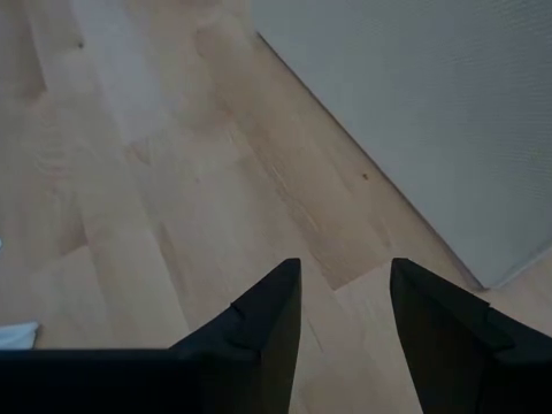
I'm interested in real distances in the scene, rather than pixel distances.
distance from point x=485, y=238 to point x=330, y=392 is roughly 125 millimetres
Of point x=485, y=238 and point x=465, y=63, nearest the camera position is point x=465, y=63.
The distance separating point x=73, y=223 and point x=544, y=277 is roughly 328 millimetres.
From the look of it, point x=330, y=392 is 211 millimetres from the camera.
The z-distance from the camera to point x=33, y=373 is 37 millimetres.
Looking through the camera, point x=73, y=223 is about 287 millimetres away.
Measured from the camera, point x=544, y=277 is 221 millimetres away.
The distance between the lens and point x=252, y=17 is 365 millimetres.
